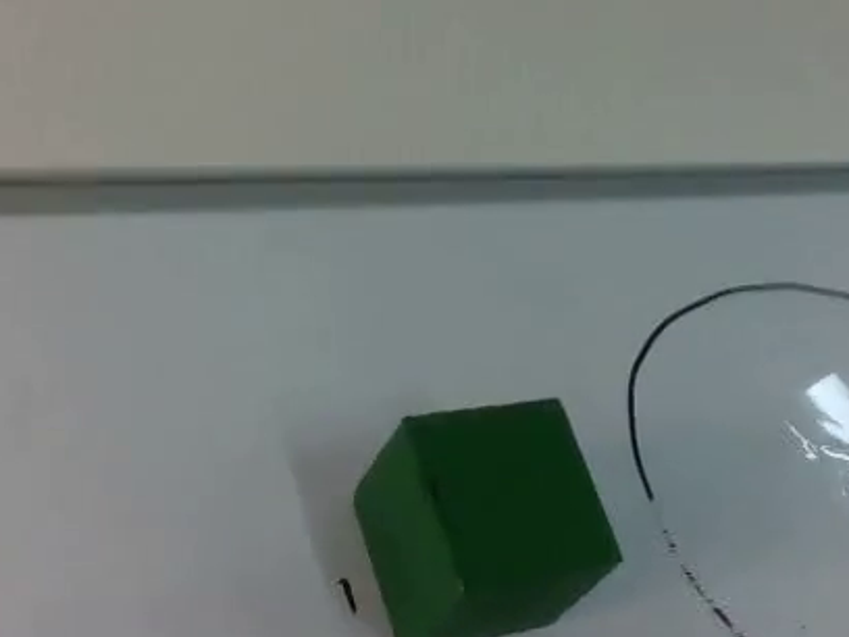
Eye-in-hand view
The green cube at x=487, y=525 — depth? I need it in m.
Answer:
That's 0.328 m.
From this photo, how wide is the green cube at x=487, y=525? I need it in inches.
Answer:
Close to 2.6 in.
